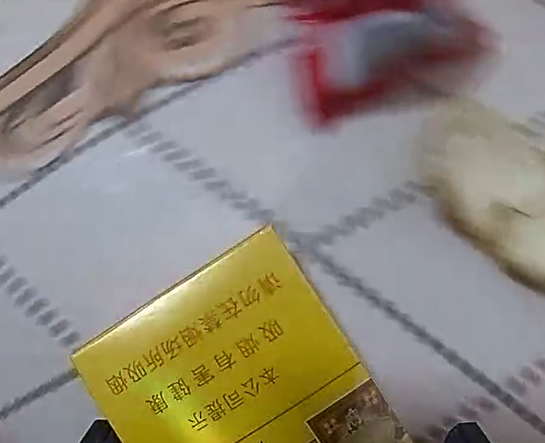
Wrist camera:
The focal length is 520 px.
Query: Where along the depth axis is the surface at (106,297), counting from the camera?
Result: 13.7cm
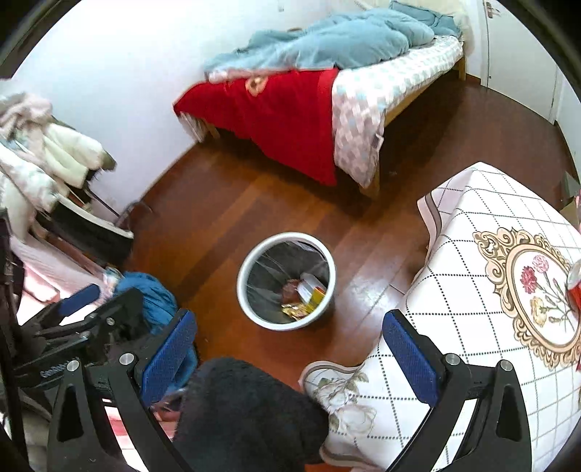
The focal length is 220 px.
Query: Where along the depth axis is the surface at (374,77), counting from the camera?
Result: 51.8cm
